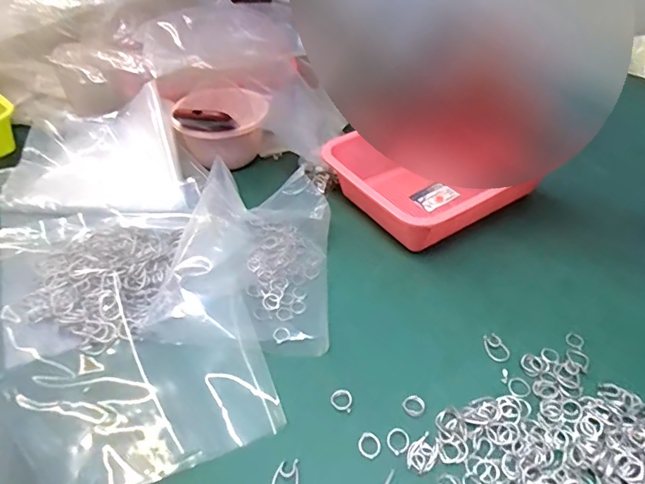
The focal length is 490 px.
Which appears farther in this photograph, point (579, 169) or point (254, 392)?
point (579, 169)

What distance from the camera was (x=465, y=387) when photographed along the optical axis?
0.498 meters

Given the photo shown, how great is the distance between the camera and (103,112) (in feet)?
2.629

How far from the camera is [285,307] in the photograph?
578 mm

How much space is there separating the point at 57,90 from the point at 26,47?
0.258ft

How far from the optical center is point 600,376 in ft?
1.656

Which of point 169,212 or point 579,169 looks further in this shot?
point 579,169

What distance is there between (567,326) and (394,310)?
0.195 m

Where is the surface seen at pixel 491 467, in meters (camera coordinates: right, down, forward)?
(0.151, 0.201, 0.437)

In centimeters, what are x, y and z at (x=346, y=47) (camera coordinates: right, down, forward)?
(4.5, -36.4, 91.9)

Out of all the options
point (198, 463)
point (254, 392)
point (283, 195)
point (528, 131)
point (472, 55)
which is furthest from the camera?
point (472, 55)

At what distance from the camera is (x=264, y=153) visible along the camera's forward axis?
809mm

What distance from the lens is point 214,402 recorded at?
19.11 inches

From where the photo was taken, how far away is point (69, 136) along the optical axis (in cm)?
78.8

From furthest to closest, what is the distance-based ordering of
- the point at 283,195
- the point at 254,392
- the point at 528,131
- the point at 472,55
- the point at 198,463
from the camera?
the point at 472,55, the point at 528,131, the point at 283,195, the point at 254,392, the point at 198,463

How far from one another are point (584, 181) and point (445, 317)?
43.6 cm

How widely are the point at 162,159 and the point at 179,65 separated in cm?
14.6

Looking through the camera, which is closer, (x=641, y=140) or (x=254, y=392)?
(x=254, y=392)

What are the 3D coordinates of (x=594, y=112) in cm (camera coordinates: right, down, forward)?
(37.7, -18.0, 67.9)

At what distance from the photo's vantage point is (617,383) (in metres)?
0.499

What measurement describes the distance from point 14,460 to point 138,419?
11.2cm

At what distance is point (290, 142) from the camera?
0.717 m

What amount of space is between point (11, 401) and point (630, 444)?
590mm
